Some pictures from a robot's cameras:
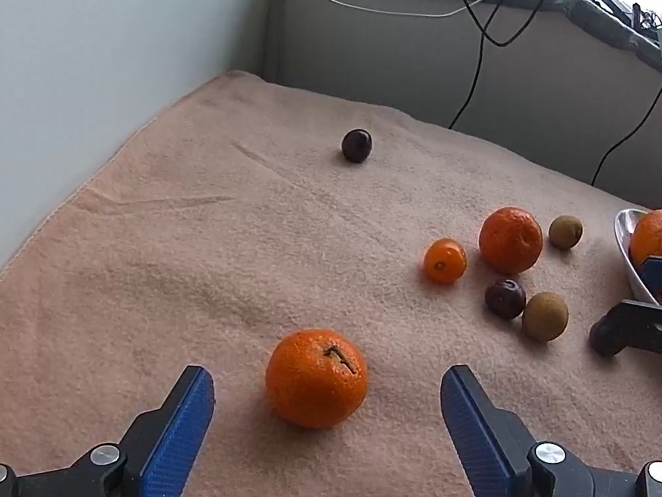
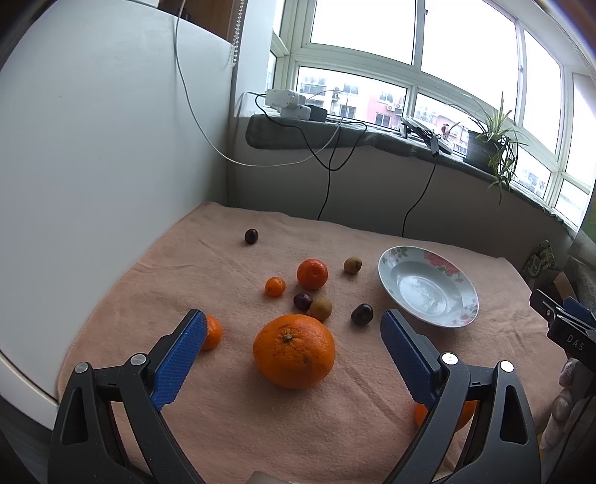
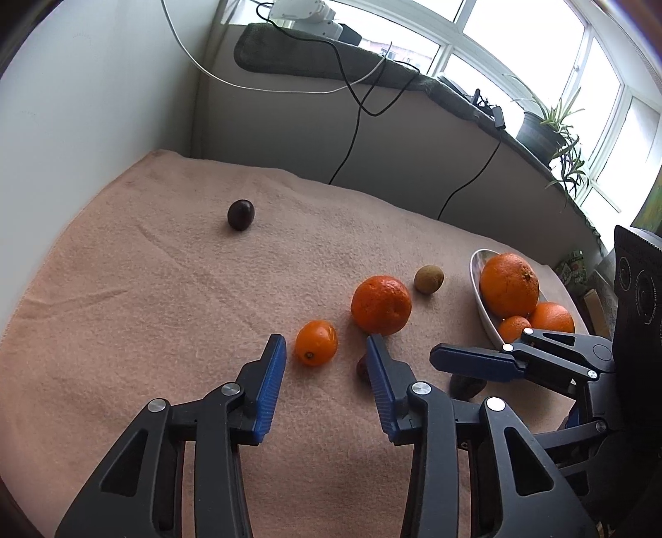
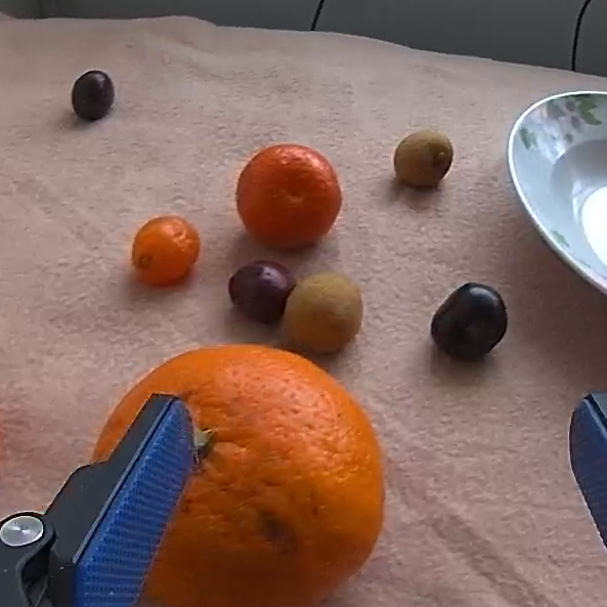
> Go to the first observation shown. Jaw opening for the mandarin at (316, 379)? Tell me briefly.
The mandarin at (316, 379): about 3.6 centimeters.
